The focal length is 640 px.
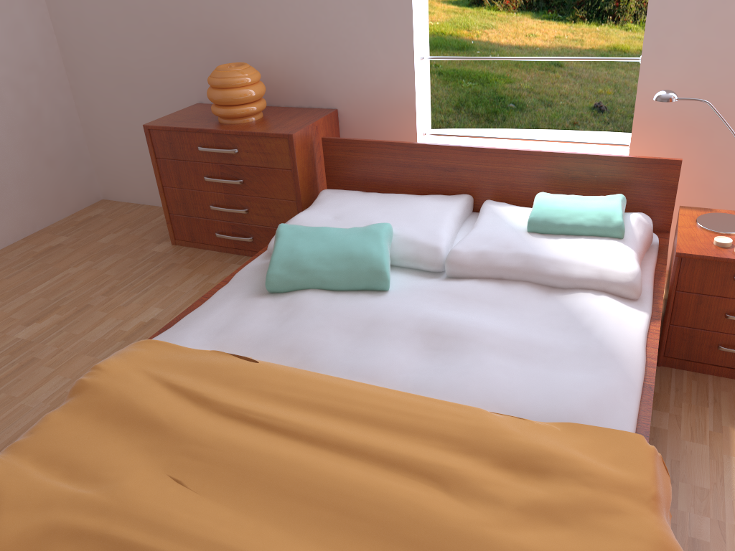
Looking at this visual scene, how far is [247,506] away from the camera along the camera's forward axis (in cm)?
130

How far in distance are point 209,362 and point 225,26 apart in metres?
1.92

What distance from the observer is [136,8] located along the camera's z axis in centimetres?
317

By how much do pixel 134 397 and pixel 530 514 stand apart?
0.99m

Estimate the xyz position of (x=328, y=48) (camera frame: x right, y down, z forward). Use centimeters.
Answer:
(-17, -101, 284)

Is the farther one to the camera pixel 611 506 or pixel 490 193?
pixel 490 193

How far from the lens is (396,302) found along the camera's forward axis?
6.49 ft

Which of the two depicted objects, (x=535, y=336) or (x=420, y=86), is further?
(x=420, y=86)

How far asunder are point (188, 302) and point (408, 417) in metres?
1.53

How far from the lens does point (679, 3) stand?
2216 millimetres

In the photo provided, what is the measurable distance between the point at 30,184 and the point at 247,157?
147 cm

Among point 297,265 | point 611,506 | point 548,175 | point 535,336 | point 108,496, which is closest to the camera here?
point 611,506

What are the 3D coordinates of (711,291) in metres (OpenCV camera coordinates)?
(1.05, 0.05, 1.93)

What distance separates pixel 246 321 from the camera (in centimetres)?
195

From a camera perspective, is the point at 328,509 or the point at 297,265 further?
the point at 297,265

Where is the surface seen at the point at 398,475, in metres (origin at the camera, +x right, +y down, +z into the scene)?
(0.07, 0.42, 1.34)

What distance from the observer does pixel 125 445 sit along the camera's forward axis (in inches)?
58.8

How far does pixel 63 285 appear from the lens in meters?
2.95

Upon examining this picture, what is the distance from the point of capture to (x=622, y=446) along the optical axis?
4.44 feet

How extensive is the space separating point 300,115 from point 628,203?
1.46 meters

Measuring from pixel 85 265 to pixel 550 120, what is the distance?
3285 millimetres

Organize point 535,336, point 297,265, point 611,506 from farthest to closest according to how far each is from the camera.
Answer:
point 297,265 > point 535,336 > point 611,506

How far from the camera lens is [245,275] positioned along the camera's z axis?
87.8 inches
